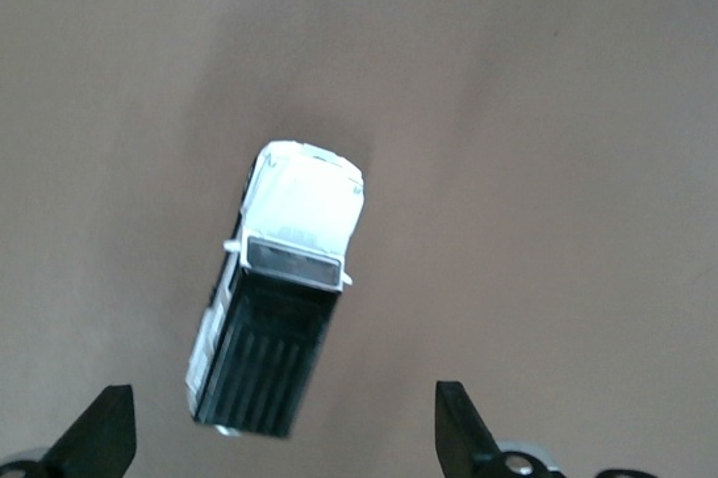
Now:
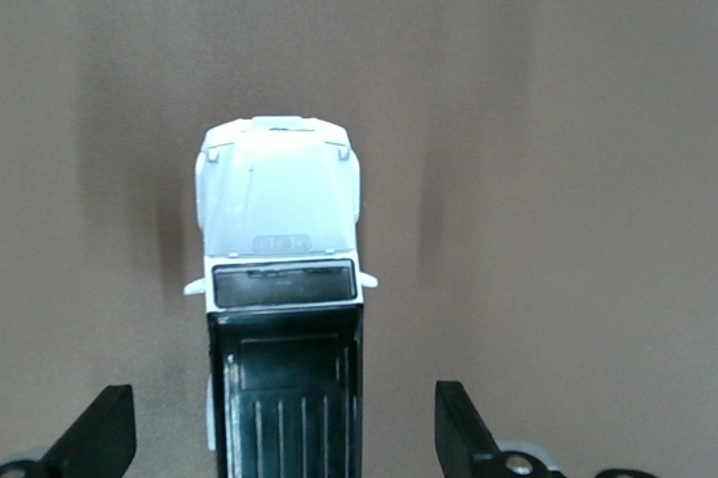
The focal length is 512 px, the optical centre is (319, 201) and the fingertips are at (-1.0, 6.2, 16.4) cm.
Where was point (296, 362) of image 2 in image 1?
[286, 315]
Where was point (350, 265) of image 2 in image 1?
[338, 265]
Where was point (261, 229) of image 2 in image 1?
[287, 222]
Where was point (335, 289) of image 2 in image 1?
[325, 276]
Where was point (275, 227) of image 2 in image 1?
[297, 224]
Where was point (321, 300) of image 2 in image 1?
[314, 280]
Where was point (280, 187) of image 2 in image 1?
[309, 198]
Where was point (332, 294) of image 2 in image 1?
[322, 279]
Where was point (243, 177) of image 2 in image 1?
[288, 184]
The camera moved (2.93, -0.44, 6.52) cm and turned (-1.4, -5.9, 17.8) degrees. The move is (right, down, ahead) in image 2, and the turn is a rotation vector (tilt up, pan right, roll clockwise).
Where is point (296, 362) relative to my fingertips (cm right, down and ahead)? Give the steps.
Match in image 1: (286, 315)
Lens distortion: small
With the camera's turn undone = (286, 315) rotated by (1.4, 5.9, -17.8) degrees = (372, 299)
Shift in x = 372 - 296 = 76 px
Pixels from centre = 372 - 319 = 53 px
Depth = (focal length * move right - pixels from centre * move ahead) / shift = (512 * 2.93 - 53 * 6.52) / 76 = (1500.16 - 345.56) / 76 = 1154.6 / 76 = 15.2 cm
Right of the camera = (x - centre x) * depth / focal length = (296 - 319) * 15.2 / 512 = -0.7 cm
Down from the camera = (y - centre y) * depth / focal length = (362 - 201) * 15.2 / 512 = 4.8 cm
Offset = (right, down, depth) - fingertips = (-0.7, 4.8, 15.2) - (-1.0, 6.2, 16.4) = (0.3, -1.4, -1.2) cm
Is that point where the fingertips would close? maybe
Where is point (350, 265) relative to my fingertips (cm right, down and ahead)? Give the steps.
Match in image 1: (338, 265)
Lens distortion: small
With the camera's turn undone = (338, 265) rotated by (1.4, 5.9, -17.8) degrees = (407, 236)
Shift in x = 407 - 350 = 57 px
Pixels from centre = 407 - 319 = 88 px
Depth = (focal length * move right - pixels from centre * move ahead) / shift = (512 * 2.93 - 88 * 6.52) / 57 = (1500.16 - 573.76) / 57 = 926.4 / 57 = 16.3 cm
Right of the camera = (x - centre x) * depth / focal length = (350 - 319) * 16.3 / 512 = 1.0 cm
Down from the camera = (y - centre y) * depth / focal length = (265 - 201) * 16.3 / 512 = 2.0 cm
Offset = (right, down, depth) - fingertips = (1.0, 2.0, 16.3) - (-1.0, 6.2, 16.4) = (2.0, -4.2, -0.1) cm
Is that point where the fingertips would close? no
